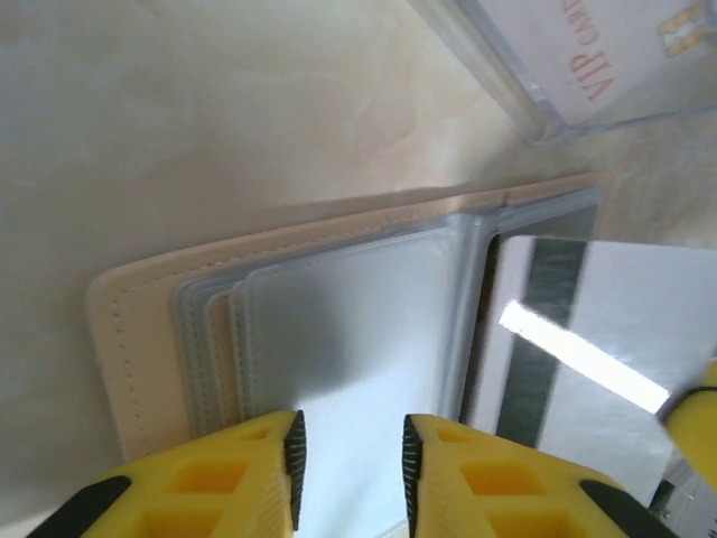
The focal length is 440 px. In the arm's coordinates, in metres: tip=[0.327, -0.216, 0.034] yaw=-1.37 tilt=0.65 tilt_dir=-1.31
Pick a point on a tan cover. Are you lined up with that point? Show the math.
Tan cover: pixel (124, 337)
Going straight down, the gripper lands at: (317, 396)
Gap right in the image ≈ -0.036 m
Gap up in the image ≈ 0.028 m
Image right, in the arm's axes = (cos(yaw), sin(yaw)) = (cos(-1.37), sin(-1.37)) = (0.199, -0.980)
Image up, in the arm's axes = (-sin(yaw), cos(yaw)) = (0.980, 0.199)
Move = gap right · image right + gap up · image up = -0.036 · (0.199, -0.980) + 0.028 · (0.980, 0.199) = (0.020, 0.041) m
New position = tip + move = (0.327, -0.216) + (0.020, 0.041) = (0.347, -0.175) m
Distance to move = √(0.020² + 0.041²) = 0.046 m
Lined up (within 0.02 m)? 0.046 ≥ 0.02, so no
